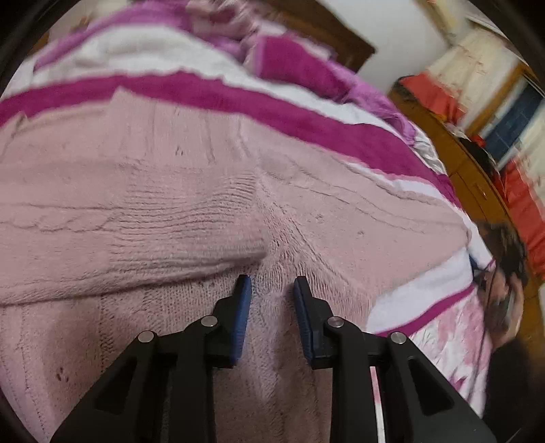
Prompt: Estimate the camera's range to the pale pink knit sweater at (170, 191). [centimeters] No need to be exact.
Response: 11 cm

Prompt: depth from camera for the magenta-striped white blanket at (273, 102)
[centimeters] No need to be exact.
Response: 28 cm

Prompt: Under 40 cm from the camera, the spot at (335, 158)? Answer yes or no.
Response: Yes

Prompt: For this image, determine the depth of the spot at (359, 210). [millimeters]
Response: 187 mm

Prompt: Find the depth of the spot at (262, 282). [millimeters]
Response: 114 mm

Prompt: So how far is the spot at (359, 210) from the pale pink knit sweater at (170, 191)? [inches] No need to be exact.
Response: 6 in

